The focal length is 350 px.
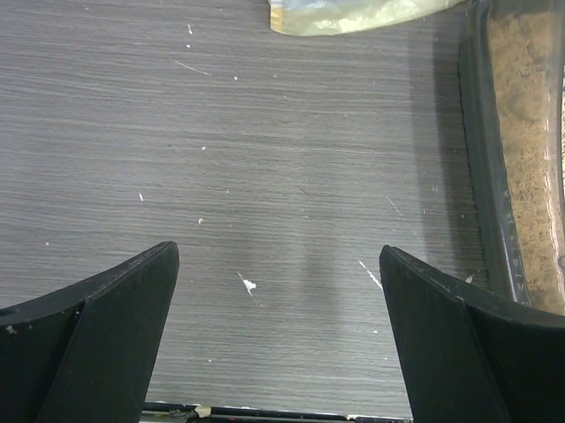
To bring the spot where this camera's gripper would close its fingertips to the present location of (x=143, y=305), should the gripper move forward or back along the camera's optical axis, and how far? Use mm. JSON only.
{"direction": "back", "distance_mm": 37}

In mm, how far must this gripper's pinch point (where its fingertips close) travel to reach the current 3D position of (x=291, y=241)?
147

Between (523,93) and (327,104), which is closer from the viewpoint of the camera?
(523,93)

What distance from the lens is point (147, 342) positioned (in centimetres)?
11.7

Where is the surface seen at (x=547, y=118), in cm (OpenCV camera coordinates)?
(17.0, -6.1, 21.9)

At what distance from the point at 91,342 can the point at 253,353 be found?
8.58 inches

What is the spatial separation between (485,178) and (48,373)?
0.280 meters

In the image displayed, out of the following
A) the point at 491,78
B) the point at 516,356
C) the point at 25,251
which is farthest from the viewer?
the point at 25,251

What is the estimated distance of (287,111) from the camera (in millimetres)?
313

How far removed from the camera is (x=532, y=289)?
225 mm

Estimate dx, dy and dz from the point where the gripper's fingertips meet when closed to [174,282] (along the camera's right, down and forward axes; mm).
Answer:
(-44, 13, -1)

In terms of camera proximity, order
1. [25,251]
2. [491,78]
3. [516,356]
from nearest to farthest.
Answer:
[516,356], [491,78], [25,251]

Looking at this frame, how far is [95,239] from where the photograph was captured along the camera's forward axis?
0.293m

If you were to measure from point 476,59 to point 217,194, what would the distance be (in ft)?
0.761

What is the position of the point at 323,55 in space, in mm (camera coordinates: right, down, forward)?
(38, -148, 322)

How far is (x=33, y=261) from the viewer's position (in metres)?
0.289

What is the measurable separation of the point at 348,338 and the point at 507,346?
0.233m

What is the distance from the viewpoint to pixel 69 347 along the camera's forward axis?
0.073 metres

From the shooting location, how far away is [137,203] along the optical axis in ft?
0.978

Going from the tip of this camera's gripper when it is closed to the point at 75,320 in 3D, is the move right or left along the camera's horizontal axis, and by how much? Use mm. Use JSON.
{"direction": "left", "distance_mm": 44}

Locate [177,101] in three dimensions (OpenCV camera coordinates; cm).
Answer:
(-9.6, -10.2, 31.2)

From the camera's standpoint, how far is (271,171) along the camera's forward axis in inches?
12.00

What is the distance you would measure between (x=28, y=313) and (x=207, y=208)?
228 mm

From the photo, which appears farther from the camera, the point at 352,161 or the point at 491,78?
the point at 352,161

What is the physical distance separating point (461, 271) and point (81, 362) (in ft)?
0.971

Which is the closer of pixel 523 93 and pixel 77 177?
pixel 523 93

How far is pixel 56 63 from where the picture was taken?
1.032 feet
